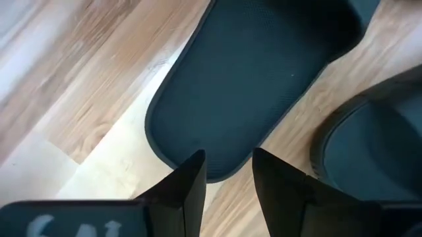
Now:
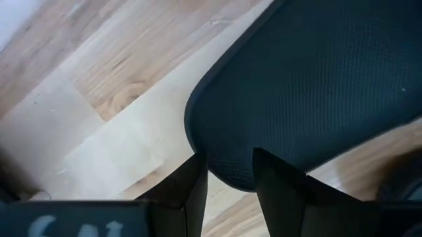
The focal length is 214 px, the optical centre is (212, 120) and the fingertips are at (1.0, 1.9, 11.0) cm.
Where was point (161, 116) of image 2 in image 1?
[126, 146]
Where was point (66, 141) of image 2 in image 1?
[45, 190]
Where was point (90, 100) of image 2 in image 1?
[63, 149]
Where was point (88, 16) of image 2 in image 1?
[55, 84]
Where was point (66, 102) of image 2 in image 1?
[42, 156]
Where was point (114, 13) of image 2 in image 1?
[75, 77]
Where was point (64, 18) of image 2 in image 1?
[35, 90]
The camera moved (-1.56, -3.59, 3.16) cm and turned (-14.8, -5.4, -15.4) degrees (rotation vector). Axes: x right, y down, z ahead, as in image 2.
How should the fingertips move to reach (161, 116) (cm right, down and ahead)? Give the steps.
Same point in image 1: (126, 146)
Lens distortion: small
With the camera's turn undone = (126, 146) rotated by (14.8, 5.4, 15.4) degrees = (151, 70)
Shift in y = 70 - 116 = -46 px
Pixels from centre = 70 - 120 = -50 px
Depth = (focal length * move down - pixels from centre * move ahead) / shift = (214 * (-3.59) - (-50) * 3.16) / (-46) = (-768.26 - (-158)) / (-46) = -610.26 / (-46) = 13.3 cm
Right of the camera = (x - centre x) * depth / focal length = (161 - 212) * 13.3 / 214 = -3.2 cm
Down from the camera = (y - centre y) * depth / focal length = (116 - 120) * 13.3 / 214 = -0.2 cm
From the fingertips = (right, down, depth) - fingertips = (-3.2, -0.2, 13.3) - (1.0, 1.9, 11.0) = (-4.2, -2.1, 2.3) cm
Between the fingers? no
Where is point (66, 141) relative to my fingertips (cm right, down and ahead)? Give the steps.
Same point in image 1: (45, 190)
Lens distortion: small
With the camera's turn undone = (45, 190) rotated by (14.8, 5.4, 15.4) degrees = (74, 91)
Shift in y = 91 - 141 = -50 px
Pixels from centre = 91 - 120 = -29 px
Depth = (focal length * move down - pixels from centre * move ahead) / shift = (214 * (-3.59) - (-29) * 3.16) / (-50) = (-768.26 - (-91.64)) / (-50) = -676.62 / (-50) = 13.5 cm
Right of the camera = (x - centre x) * depth / focal length = (66 - 212) * 13.5 / 214 = -9.2 cm
Down from the camera = (y - centre y) * depth / focal length = (141 - 120) * 13.5 / 214 = 1.3 cm
From the fingertips = (right, down, depth) - fingertips = (-9.2, 1.3, 13.5) - (1.0, 1.9, 11.0) = (-10.2, -0.6, 2.5) cm
Between the fingers? no
